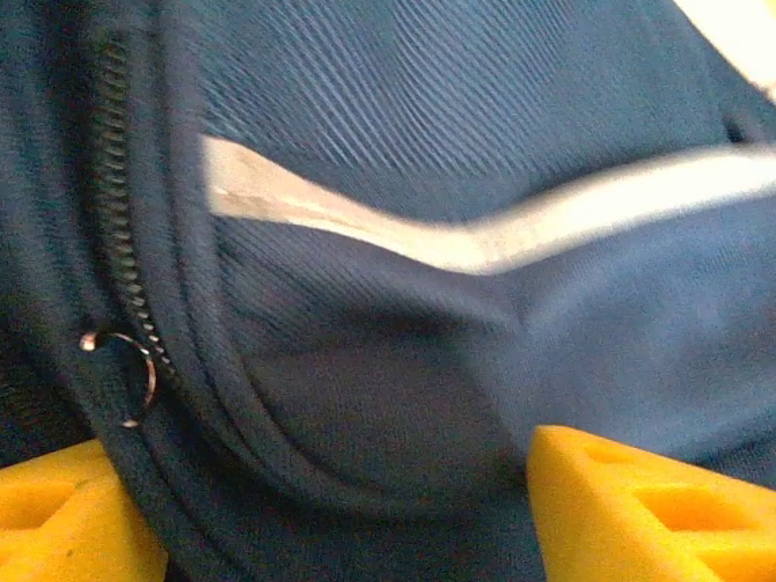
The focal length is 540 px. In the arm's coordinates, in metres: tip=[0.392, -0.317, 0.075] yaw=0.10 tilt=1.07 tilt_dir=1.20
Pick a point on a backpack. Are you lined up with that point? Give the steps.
Backpack: at (299, 217)
Where the gripper would land if it went straight down: (354, 455)
Error right in the image ≈ -0.026 m
Error up in the image ≈ 0.031 m
Image right, in the arm's axes = (cos(yaw), sin(yaw)) = (cos(0.10), sin(0.10)) = (0.995, 0.100)
Image up, in the arm's axes = (-sin(yaw), cos(yaw)) = (-0.100, 0.995)
Move = error right × image right + error up × image up = -0.026 × (0.995, 0.100) + 0.031 × (-0.100, 0.995) = (-0.029, 0.028) m
Goal = tip + move = (0.392, -0.317) + (-0.029, 0.028) = (0.363, -0.289) m
Distance to move = √((-0.029)² + 0.028²) = 0.040 m
Lined up (within 0.02 m)? 0.040 ≥ 0.02, so no
